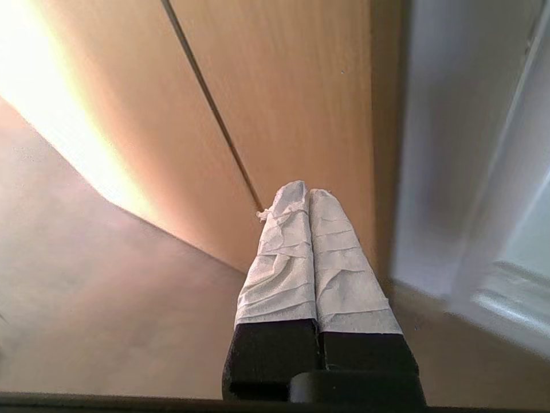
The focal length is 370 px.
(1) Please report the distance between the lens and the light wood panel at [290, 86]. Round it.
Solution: 30 cm
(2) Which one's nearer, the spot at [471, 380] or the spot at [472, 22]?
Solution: The spot at [472, 22]
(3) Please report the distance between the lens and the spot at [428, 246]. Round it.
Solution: 59 cm
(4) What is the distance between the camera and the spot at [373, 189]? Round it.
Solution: 35 cm
